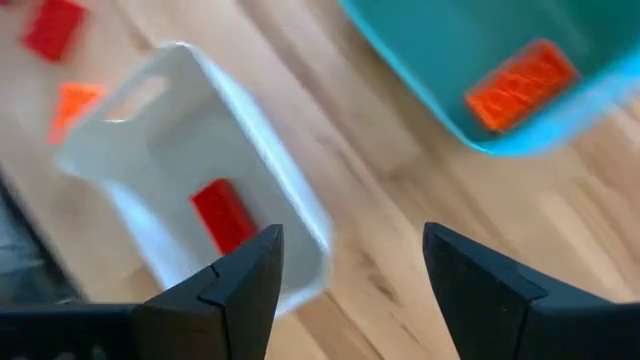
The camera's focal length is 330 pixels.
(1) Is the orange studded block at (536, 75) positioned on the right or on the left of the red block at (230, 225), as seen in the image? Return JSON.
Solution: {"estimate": "right"}
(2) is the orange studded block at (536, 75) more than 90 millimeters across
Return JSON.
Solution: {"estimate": false}
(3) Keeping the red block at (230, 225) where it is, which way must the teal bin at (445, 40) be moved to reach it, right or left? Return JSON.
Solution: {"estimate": "left"}
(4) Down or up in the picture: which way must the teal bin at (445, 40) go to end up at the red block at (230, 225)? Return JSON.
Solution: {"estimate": "down"}
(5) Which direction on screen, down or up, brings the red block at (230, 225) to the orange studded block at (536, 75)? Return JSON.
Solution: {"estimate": "up"}
